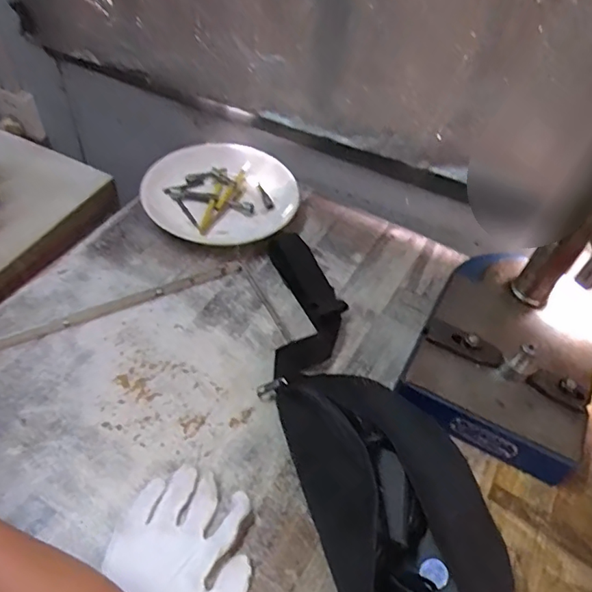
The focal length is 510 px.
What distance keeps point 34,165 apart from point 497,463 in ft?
2.236

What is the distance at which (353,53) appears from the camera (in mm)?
596

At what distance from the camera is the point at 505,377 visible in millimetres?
514

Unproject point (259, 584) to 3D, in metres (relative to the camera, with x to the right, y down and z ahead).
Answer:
(-0.030, 0.236, 0.409)

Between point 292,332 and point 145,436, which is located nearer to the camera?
point 145,436

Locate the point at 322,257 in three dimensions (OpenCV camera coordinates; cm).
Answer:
(3.5, -4.9, 66.7)

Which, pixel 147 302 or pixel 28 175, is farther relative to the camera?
pixel 28 175

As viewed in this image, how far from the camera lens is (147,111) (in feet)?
2.733

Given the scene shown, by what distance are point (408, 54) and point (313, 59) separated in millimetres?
118

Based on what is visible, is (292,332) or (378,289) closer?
(292,332)

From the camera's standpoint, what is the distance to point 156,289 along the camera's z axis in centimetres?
58.6

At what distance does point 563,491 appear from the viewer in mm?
489

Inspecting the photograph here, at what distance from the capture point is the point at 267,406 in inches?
20.27

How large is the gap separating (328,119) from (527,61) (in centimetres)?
23.7

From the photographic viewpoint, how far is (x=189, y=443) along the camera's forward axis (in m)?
0.481

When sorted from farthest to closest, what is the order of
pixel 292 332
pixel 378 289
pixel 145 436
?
pixel 378 289, pixel 292 332, pixel 145 436

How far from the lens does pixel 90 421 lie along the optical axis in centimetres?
48.6

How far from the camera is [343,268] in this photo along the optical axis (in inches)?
25.92

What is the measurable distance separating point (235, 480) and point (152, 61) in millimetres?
569

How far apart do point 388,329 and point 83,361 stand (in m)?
0.338

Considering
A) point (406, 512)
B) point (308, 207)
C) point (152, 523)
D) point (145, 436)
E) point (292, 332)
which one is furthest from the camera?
point (308, 207)

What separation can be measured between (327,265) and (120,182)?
50.0 cm

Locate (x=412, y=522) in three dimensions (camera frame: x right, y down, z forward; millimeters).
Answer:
(88, 172, 382)
